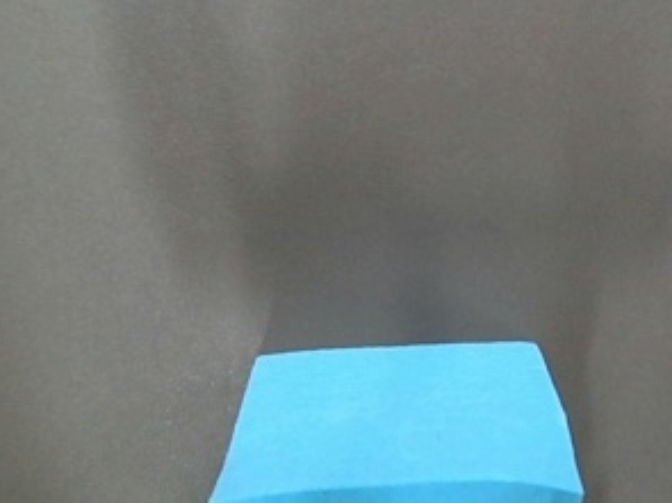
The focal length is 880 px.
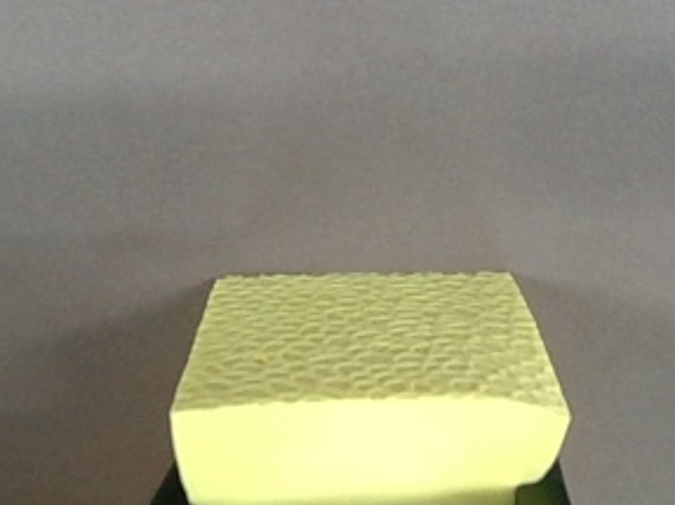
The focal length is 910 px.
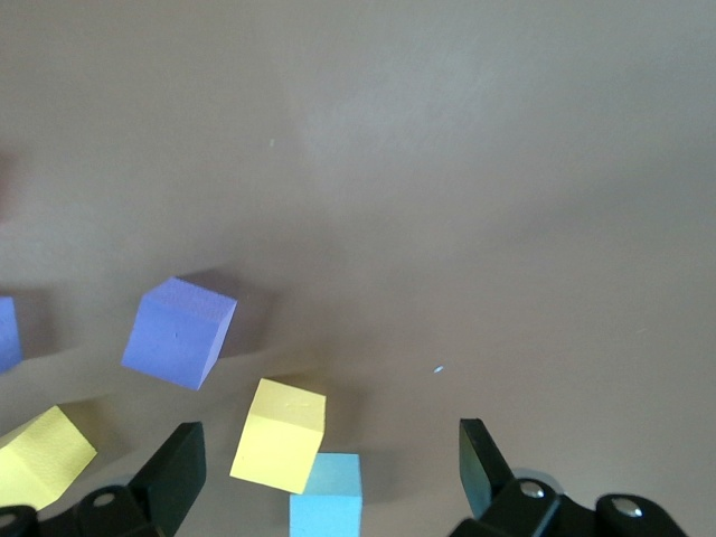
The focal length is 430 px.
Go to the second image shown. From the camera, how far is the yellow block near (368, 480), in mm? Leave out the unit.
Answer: 131
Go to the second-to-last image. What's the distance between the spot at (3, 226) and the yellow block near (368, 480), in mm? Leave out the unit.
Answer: 97
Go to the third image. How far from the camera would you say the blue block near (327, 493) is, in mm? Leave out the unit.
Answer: 367
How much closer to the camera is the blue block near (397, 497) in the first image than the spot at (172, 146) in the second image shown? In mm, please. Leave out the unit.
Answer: 51
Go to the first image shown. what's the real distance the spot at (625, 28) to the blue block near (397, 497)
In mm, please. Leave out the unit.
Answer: 100
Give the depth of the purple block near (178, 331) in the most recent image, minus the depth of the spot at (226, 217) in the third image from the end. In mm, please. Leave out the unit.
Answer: 140
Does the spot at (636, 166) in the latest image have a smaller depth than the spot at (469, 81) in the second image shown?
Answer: nope
